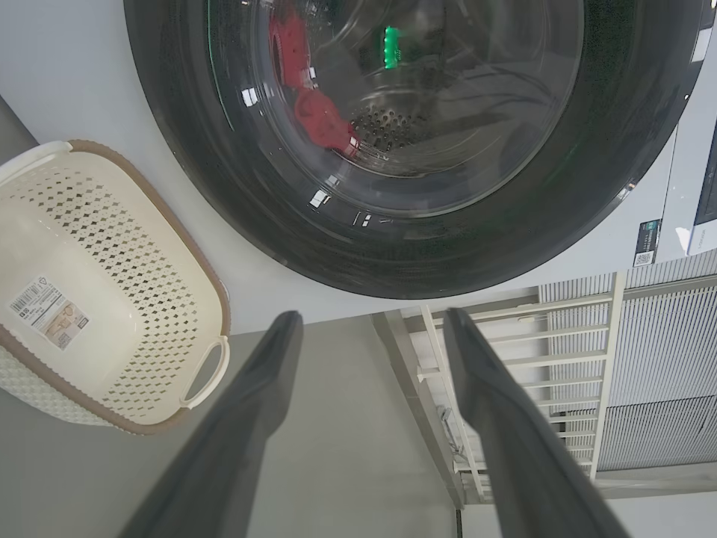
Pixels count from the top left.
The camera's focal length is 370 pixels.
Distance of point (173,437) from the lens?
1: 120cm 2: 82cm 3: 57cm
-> 3
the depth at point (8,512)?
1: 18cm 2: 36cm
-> 2
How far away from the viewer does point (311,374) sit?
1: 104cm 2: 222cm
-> 1
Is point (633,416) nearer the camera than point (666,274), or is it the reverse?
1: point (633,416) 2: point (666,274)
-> 2
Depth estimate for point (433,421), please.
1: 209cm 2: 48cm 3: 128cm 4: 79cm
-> 1
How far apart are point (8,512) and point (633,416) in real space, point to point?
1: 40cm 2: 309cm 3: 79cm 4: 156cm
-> 2
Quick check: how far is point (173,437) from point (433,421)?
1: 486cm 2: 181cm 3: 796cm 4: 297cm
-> 2
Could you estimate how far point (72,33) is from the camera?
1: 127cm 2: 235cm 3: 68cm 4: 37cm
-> 4
